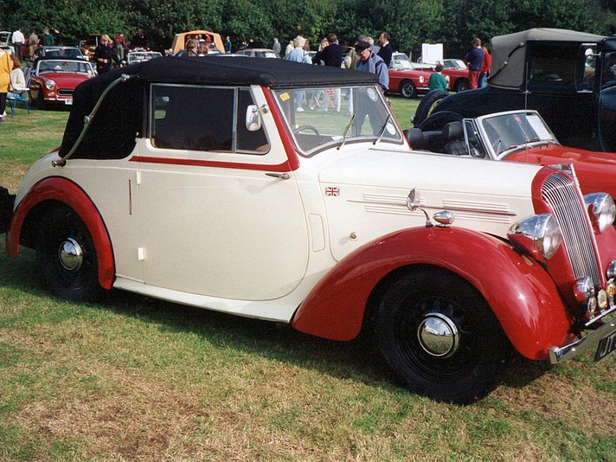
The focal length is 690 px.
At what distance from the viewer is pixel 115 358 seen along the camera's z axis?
14.1 ft

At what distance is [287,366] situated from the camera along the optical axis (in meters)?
4.20

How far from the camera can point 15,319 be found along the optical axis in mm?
4862

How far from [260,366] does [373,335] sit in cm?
74

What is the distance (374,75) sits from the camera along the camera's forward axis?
508cm

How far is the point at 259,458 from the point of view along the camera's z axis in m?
3.24

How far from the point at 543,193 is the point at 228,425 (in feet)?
6.90

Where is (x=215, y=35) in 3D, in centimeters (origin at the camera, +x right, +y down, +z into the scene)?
(-531, -1129, 3955)

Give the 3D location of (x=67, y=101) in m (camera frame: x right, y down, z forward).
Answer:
(-6.33, -3.40, 18.02)

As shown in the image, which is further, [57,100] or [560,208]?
[57,100]

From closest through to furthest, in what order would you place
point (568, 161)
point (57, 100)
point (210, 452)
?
point (210, 452) → point (568, 161) → point (57, 100)

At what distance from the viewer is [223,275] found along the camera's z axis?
4463 mm

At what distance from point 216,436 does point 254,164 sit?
1670mm

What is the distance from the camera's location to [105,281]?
488cm

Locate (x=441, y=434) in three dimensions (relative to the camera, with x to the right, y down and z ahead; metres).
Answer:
(0.67, 1.02, 3.42)

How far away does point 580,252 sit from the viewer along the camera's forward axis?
389 cm

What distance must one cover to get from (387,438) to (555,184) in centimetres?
172

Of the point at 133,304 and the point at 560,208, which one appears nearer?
the point at 560,208

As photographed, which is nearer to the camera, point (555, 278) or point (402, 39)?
point (555, 278)

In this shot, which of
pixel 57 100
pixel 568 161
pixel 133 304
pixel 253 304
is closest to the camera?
pixel 253 304

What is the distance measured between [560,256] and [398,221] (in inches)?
35.7

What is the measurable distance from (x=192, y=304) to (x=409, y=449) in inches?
73.0

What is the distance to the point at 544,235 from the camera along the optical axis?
139 inches
